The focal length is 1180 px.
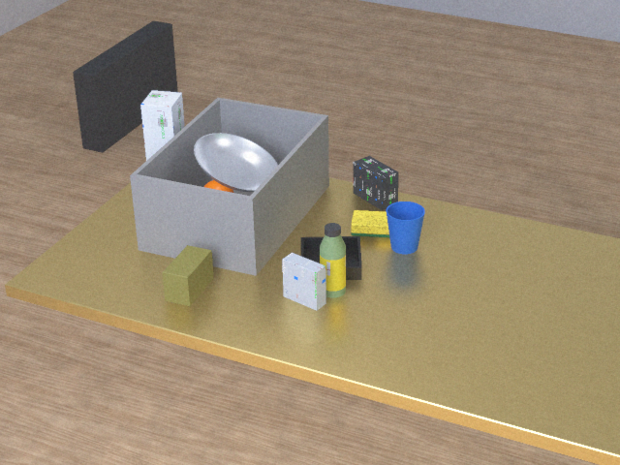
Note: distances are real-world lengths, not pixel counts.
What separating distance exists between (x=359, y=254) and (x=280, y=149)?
0.39m

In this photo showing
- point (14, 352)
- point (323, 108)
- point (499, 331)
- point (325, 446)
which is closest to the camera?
point (499, 331)

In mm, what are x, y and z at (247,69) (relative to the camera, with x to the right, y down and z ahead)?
(-258, -675, 4860)

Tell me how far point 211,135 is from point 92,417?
3.080 feet

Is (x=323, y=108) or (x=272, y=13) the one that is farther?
(x=272, y=13)

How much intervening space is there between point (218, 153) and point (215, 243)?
25.4cm

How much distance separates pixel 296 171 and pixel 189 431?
0.89 metres

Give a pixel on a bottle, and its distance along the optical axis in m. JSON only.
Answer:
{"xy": [333, 261], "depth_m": 2.154}

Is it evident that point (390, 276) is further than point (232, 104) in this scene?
No

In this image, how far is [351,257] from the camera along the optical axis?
2311 mm

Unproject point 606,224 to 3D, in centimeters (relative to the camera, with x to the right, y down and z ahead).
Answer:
(94.8, -2.6, 375.3)

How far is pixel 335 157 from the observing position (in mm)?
4178

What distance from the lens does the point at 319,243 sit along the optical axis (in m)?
2.33

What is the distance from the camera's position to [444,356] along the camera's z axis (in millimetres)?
2037

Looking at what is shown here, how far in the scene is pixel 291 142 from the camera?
2.54 meters

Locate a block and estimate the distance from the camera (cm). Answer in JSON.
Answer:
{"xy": [188, 275], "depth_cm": 215.0}

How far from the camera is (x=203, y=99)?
4.62 meters

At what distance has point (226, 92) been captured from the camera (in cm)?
466.7

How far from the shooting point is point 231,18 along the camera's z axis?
210.75 inches
